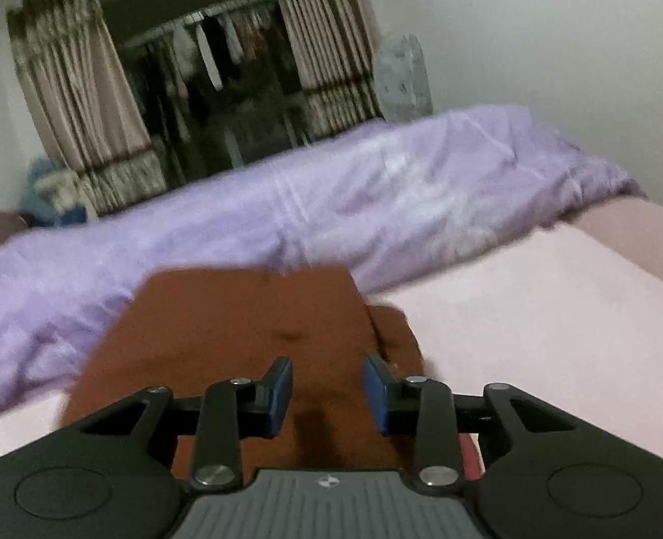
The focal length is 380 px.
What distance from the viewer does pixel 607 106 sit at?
871 mm

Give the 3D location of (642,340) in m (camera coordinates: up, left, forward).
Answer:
(-0.058, -0.260, 0.236)

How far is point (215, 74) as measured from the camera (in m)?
2.437

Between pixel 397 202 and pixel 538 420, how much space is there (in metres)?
0.458

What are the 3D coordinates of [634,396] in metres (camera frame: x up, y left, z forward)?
(-0.093, -0.224, 0.203)

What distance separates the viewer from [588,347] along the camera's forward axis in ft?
0.829

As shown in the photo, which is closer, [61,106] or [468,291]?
[468,291]

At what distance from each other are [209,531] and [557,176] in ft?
1.794

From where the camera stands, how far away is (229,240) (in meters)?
0.536

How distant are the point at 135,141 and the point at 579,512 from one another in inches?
95.54

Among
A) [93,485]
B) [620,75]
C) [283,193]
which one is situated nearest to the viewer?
[93,485]

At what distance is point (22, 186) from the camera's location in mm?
1917

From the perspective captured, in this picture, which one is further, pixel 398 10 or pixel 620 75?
pixel 398 10

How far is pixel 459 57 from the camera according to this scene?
1523 mm

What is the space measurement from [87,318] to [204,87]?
2643mm

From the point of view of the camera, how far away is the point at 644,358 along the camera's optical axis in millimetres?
222

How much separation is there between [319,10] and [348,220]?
6.852 ft

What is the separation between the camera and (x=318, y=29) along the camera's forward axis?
6.467 ft

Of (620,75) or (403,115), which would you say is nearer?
(620,75)

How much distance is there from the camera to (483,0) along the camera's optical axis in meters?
1.180

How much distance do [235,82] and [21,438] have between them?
284.9cm

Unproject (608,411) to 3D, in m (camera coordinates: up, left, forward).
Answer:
(-0.100, -0.197, 0.205)

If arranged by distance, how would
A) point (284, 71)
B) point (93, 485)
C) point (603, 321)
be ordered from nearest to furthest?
1. point (93, 485)
2. point (603, 321)
3. point (284, 71)
